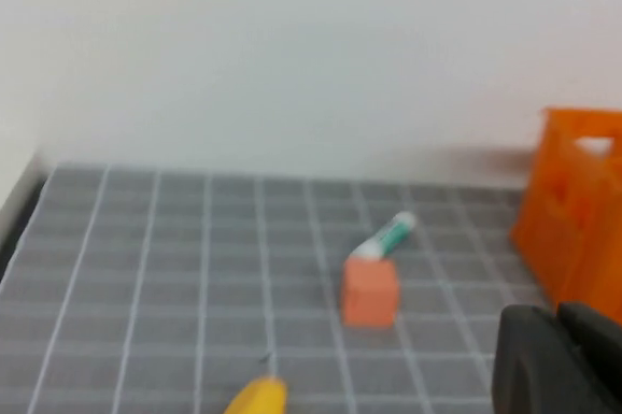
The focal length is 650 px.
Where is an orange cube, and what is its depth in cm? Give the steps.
Pixel: (370, 281)
Opposite edges: (367, 326), (372, 261)
Size in pixels = √((372 - 367)² + (326 - 261)²) = 65 px
True size ≈ 4.9 cm
Distance = focal length · true size / size in pixels = 650 · 4.9 / 65 = 49.0 cm
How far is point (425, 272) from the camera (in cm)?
54.8
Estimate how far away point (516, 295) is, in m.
0.531
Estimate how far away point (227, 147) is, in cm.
66.4
